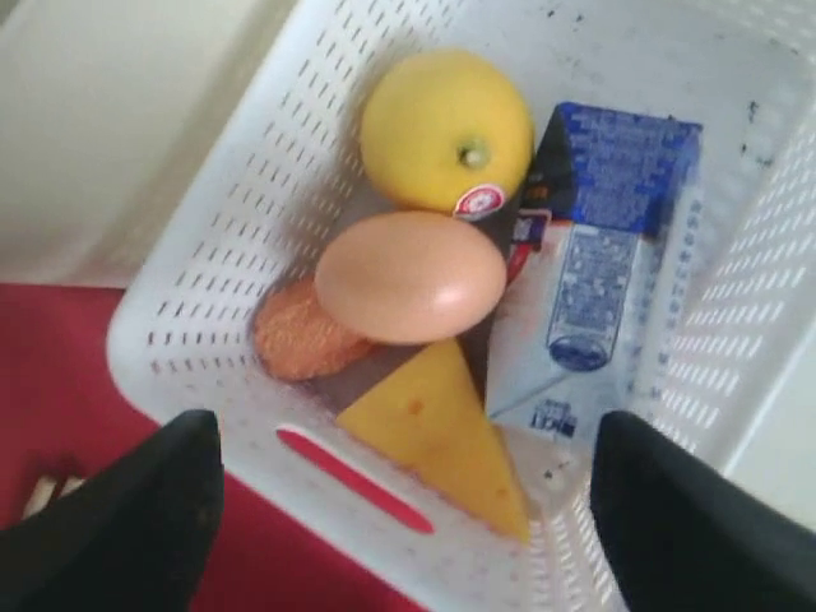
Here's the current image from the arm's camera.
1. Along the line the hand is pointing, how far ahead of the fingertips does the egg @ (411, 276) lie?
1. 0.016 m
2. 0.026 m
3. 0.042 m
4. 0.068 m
4
